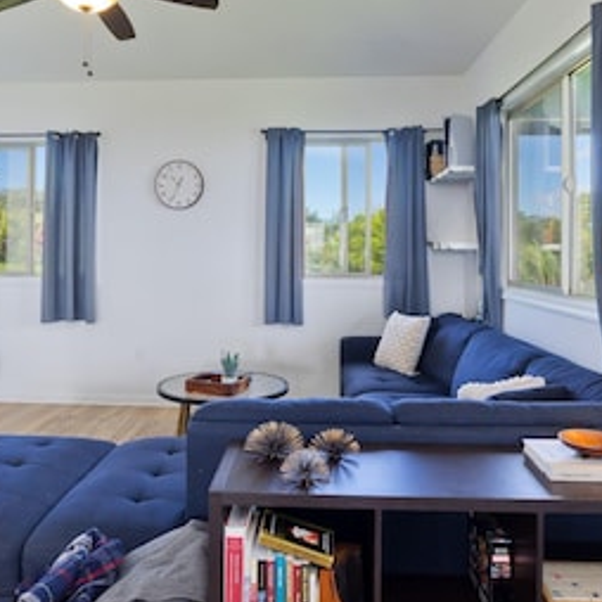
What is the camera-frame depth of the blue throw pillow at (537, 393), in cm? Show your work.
Opposite edges: (489, 397), (575, 397)
True size across the view ≈ 27.4 cm
Size in pixels = 575 − 489 = 86 px
Focal length ≈ 610 px
Distance from the camera = focal length × true size / size in pixels = 610 × 27.4 / 86 = 194.3 cm
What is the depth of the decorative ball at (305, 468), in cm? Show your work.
Opposite edges: (280, 468), (330, 468)
True size across the view ≈ 11.2 cm
Size in pixels = 330 − 280 = 50 px
Distance from the camera = focal length × true size / size in pixels = 610 × 11.2 / 50 = 136.6 cm
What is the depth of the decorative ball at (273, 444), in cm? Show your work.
Opposite edges: (243, 442), (305, 442)
True size across the view ≈ 14.8 cm
Size in pixels = 305 − 243 = 62 px
Distance from the camera = focal length × true size / size in pixels = 610 × 14.8 / 62 = 145.6 cm
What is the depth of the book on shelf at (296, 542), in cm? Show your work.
Opposite edges: (257, 524), (334, 551)
True size across the view ≈ 17.4 cm
Size in pixels = √((334 − 257)² + (551 − 524)²) = 82 px
Distance from the camera = focal length × true size / size in pixels = 610 × 17.4 / 82 = 129.4 cm
